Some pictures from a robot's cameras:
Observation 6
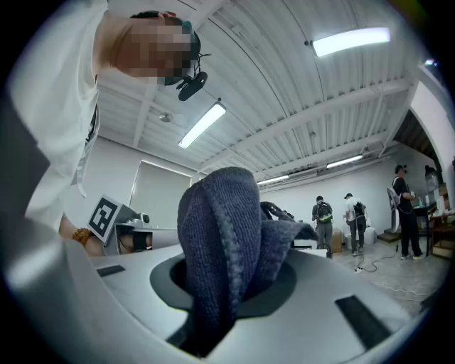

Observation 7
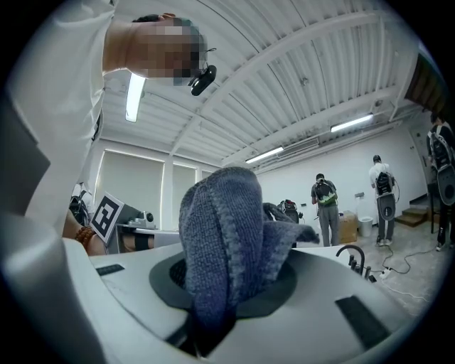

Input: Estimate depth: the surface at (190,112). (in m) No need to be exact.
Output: Around 1.8 meters.
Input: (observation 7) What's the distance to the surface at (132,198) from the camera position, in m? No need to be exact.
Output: Around 2.2 meters.
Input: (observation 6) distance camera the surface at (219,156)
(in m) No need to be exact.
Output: Approximately 3.0 meters.
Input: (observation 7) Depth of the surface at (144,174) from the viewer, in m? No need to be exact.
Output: Looks like 2.5 meters.
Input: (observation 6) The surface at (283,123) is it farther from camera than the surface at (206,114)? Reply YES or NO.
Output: YES
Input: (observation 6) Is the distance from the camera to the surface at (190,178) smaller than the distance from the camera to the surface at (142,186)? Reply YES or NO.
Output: NO
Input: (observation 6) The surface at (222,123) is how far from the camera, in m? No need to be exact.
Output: It's about 2.1 meters away.
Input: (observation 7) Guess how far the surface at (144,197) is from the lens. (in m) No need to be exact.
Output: Roughly 2.4 meters from the viewpoint.
